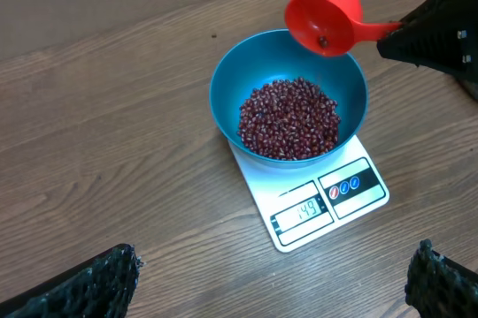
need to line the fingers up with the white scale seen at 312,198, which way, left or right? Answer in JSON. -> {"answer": "right"}
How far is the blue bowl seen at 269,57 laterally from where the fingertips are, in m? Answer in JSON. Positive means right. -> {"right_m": -0.010}
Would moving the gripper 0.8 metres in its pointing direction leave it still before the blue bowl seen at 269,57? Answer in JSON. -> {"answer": false}
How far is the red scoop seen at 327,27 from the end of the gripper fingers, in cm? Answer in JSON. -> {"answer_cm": 21.0}
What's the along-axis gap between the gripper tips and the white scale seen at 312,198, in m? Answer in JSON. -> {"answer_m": 0.218}
